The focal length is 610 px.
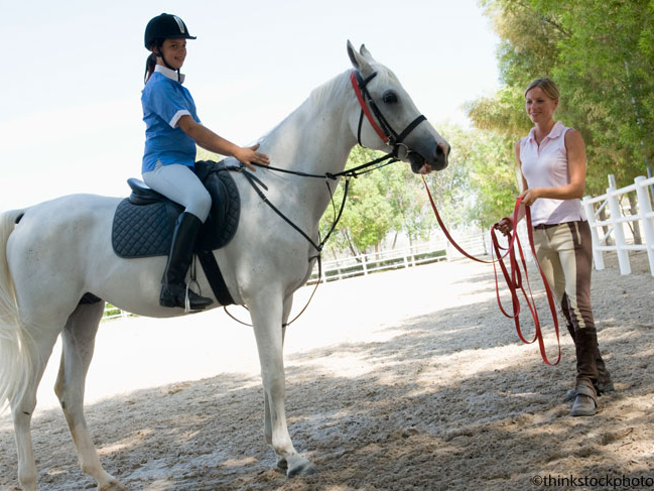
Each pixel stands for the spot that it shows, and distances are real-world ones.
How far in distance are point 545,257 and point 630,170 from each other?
14.3 meters

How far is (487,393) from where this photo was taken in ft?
15.9

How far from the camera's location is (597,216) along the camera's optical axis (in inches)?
596

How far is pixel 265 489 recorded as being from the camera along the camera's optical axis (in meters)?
3.54

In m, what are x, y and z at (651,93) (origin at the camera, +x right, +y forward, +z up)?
(5.64, 10.88, 2.65)

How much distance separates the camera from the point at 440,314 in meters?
11.2

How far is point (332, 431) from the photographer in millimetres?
4621

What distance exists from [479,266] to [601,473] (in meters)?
23.3

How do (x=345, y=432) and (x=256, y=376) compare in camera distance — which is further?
(x=256, y=376)

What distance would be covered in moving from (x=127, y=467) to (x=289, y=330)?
29.3 ft

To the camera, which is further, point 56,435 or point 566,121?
point 566,121

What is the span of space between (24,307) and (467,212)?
55030mm

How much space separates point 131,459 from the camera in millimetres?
4760

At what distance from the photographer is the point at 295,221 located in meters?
3.88

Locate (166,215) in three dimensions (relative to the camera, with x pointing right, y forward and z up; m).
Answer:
(-1.03, 3.90, 0.19)

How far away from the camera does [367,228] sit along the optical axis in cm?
4827

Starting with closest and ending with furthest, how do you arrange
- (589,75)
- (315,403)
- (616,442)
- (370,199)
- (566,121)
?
(616,442) → (315,403) → (589,75) → (566,121) → (370,199)

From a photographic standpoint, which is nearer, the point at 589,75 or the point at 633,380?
the point at 633,380

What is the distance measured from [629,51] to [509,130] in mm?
9695

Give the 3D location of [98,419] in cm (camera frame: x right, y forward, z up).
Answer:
(-248, 660, -189)

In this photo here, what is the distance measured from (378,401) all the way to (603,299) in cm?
492

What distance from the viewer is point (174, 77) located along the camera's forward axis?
396 cm

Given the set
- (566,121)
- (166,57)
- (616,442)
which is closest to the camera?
(616,442)
